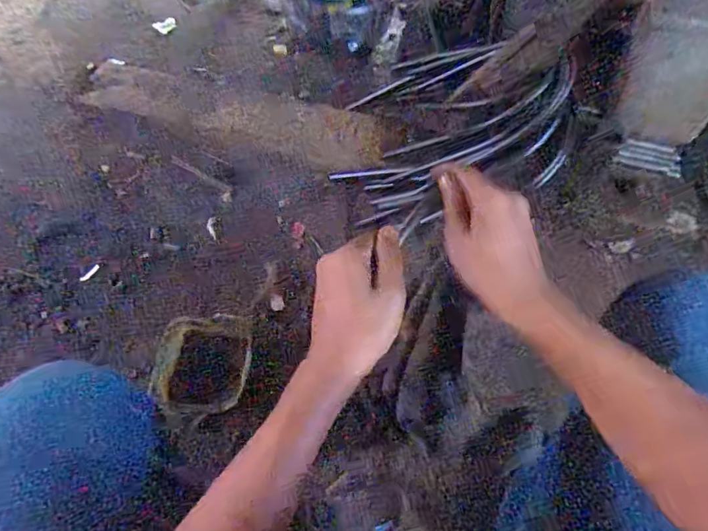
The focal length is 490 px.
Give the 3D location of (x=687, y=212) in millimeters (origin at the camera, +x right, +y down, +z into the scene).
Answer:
(606, -95, 896)

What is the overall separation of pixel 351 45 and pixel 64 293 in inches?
30.36

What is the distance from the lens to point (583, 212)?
96.3 cm

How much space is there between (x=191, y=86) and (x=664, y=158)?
38.32 inches

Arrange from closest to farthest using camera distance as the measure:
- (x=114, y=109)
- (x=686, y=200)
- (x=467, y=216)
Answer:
(x=467, y=216) → (x=686, y=200) → (x=114, y=109)

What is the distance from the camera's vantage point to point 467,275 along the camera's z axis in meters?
0.38

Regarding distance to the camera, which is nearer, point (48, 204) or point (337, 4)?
point (48, 204)

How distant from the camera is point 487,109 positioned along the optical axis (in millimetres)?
843

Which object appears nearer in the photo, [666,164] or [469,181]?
[469,181]

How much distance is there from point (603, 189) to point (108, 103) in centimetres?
102.1

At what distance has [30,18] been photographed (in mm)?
1154

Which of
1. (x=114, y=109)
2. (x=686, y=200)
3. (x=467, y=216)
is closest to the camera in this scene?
(x=467, y=216)

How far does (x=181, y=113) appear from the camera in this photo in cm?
101.2

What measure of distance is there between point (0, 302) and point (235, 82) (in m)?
0.61

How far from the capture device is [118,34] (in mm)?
1141

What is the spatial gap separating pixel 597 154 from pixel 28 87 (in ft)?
3.94

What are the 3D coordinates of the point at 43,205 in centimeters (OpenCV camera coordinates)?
(-58.0, -11.3, 91.0)

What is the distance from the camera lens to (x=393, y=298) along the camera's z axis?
364 millimetres

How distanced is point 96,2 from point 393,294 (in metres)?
1.23

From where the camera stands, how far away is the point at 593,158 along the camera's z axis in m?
0.98

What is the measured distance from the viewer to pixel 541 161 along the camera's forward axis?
34.21 inches

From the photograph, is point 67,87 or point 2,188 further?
point 67,87

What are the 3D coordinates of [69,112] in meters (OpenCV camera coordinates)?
(-0.588, -0.315, 1.003)
